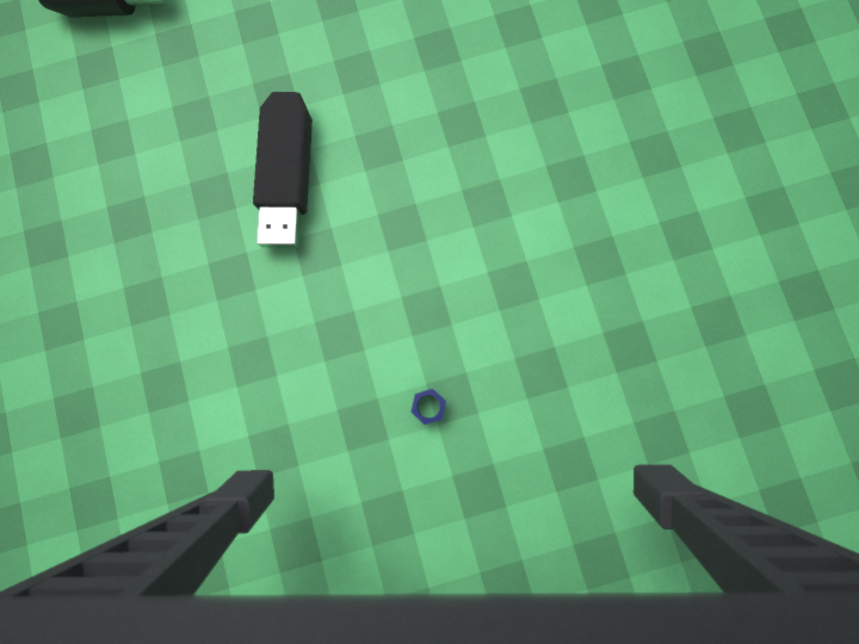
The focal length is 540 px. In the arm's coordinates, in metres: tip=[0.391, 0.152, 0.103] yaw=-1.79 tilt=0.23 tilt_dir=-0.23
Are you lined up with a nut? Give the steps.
Nut: at (416, 412)
Spot straight below the gripper: (450, 469)
Gap right in the picture ≈ -0.010 m
Gap up in the picture ≈ 0.018 m
Picture right, in the arm's axes = (cos(yaw), sin(yaw)) = (cos(-1.79), sin(-1.79)) = (-0.217, -0.976)
Picture up, in the arm's axes = (-sin(yaw), cos(yaw)) = (0.976, -0.217)
Move = gap right * picture right + gap up * picture up = -0.010 * (-0.217, -0.976) + 0.018 * (0.976, -0.217) = (0.020, 0.006) m
Target = tip + move = (0.391, 0.152) + (0.020, 0.006) = (0.411, 0.158) m
Length of the move = sqrt(0.020^2 + 0.006^2) = 0.021 m
Lined up (within 0.02 m)? 0.021 >= 0.02, so no
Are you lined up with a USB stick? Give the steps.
USB stick: at (282, 168)
Spot straight below the gripper: (450, 469)
Gap right in the picture ≈ -0.050 m
Gap up in the picture ≈ 0.093 m
Picture right, in the arm's axes = (cos(yaw), sin(yaw)) = (cos(-1.79), sin(-1.79)) = (-0.217, -0.976)
Picture up, in the arm's axes = (-sin(yaw), cos(yaw)) = (0.976, -0.217)
Move = gap right * picture right + gap up * picture up = -0.050 * (-0.217, -0.976) + 0.093 * (0.976, -0.217) = (0.102, 0.029) m
Target = tip + move = (0.391, 0.152) + (0.102, 0.029) = (0.493, 0.181) m
Length of the move = sqrt(0.102^2 + 0.029^2) = 0.106 m
Lined up (within 0.02 m)? 0.106 >= 0.02, so no
